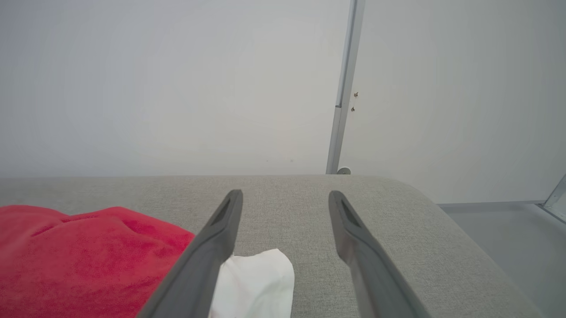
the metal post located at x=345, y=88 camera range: 56.7 cm
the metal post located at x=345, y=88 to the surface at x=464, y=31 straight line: 33.0 cm
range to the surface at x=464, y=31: 53.6 cm
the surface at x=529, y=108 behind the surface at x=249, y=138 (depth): 9.9 cm
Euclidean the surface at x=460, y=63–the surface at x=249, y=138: 59.8 cm
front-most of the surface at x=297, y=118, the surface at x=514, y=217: the surface at x=297, y=118
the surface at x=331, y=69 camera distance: 50.3 cm
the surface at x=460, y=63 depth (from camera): 57.2 cm
